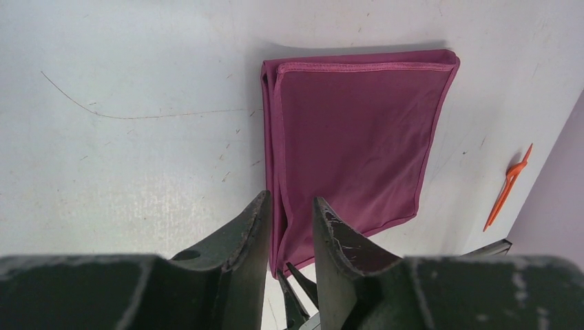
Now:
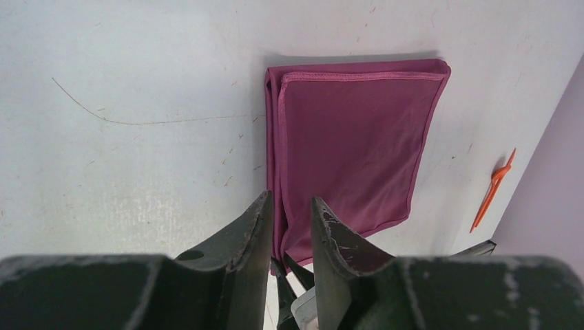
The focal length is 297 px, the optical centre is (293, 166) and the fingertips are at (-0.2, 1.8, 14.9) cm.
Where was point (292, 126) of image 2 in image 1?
[290, 120]
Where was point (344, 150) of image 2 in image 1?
[346, 145]
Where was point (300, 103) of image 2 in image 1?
[298, 95]
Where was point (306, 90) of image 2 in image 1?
[303, 81]
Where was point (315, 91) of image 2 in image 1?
[313, 83]
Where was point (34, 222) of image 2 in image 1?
[29, 217]
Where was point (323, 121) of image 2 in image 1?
[323, 114]
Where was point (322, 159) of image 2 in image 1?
[323, 155]
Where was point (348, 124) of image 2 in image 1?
[349, 117]
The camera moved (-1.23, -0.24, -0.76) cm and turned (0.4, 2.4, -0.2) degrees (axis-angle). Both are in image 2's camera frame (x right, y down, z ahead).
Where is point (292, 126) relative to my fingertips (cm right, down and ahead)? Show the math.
Match in image 1: (290, 120)
Lens distortion: small
Without the rotation = (290, 120) rotated by (-0.4, -2.4, 0.2) degrees = (278, 122)
Disparity in x = 278 - 292 = -14 px
Pixels from centre = 278 - 293 = -15 px
Depth = (focal length · move right - pixels from centre · move ahead) / disparity = (297 · (-1.23) - (-15) · (-0.76)) / (-14) = (-365.31 - 11.4) / (-14) = -376.71 / (-14) = 26.9 cm
Right of the camera = (x - centre x) · depth / focal length = (292 - 293) · 26.9 / 297 = -0.1 cm
Down from the camera = (y - centre y) · depth / focal length = (126 - 166) · 26.9 / 297 = -3.6 cm
From the fingertips = (right, down, depth) - fingertips = (-0.1, -3.6, 26.9) - (-0.2, 1.8, 14.9) = (0.1, -5.4, 12.0) cm
Would the fingertips close on that exact spot? no
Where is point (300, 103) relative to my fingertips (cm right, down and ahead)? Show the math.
Match in image 1: (298, 95)
Lens distortion: small
Without the rotation = (298, 95) rotated by (-0.4, -2.4, 0.2) degrees = (286, 97)
Disparity in x = 286 - 300 = -14 px
Pixels from centre = 286 - 293 = -7 px
Depth = (focal length · move right - pixels from centre · move ahead) / disparity = (297 · (-1.23) - (-7) · (-0.76)) / (-14) = (-365.31 - 5.32) / (-14) = -370.63 / (-14) = 26.5 cm
Right of the camera = (x - centre x) · depth / focal length = (300 - 293) · 26.5 / 297 = 0.6 cm
Down from the camera = (y - centre y) · depth / focal length = (103 - 166) · 26.5 / 297 = -5.6 cm
From the fingertips = (right, down, depth) - fingertips = (0.6, -5.6, 26.5) - (-0.2, 1.8, 14.9) = (0.8, -7.4, 11.6) cm
Would the fingertips close on that exact spot? no
